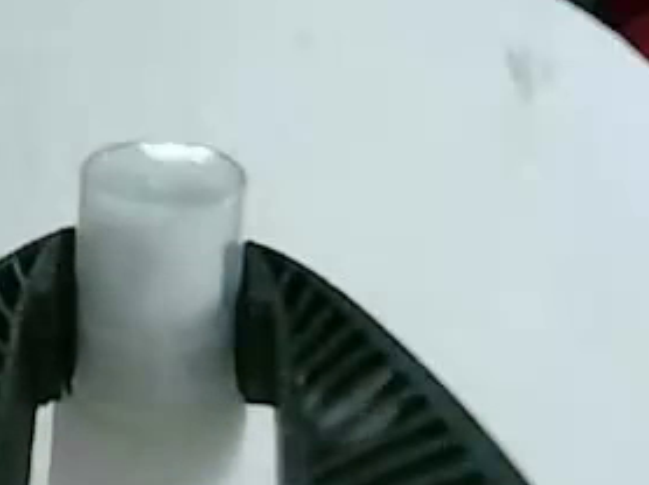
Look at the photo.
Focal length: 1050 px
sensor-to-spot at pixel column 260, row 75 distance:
44cm
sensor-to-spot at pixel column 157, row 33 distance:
41cm
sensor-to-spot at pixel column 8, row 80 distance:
37cm
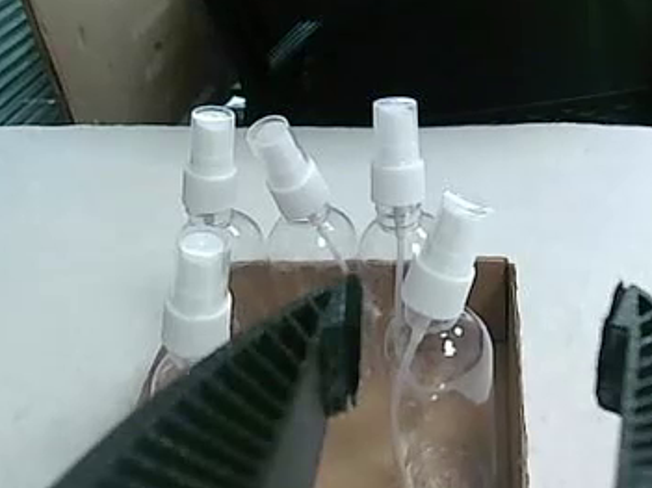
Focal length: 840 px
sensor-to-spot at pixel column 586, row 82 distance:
74cm
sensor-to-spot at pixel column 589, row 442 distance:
36cm
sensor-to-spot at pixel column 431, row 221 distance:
35cm
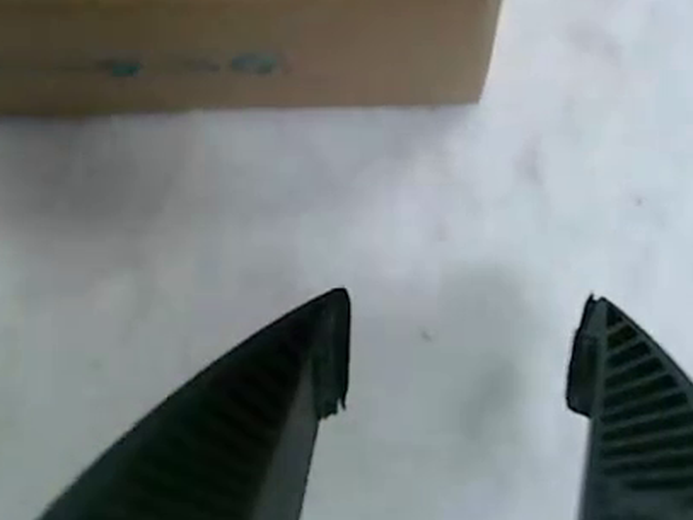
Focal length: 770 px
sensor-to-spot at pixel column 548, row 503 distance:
18cm
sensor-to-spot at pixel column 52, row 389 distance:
19cm
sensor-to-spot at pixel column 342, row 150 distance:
20cm
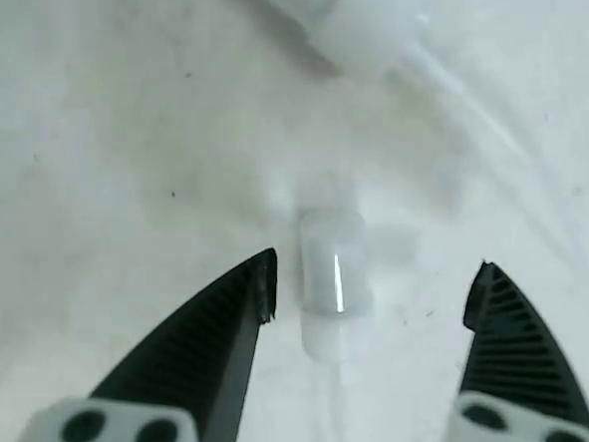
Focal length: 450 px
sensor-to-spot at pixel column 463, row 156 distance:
13cm
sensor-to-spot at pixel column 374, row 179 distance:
13cm
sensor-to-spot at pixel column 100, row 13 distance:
12cm
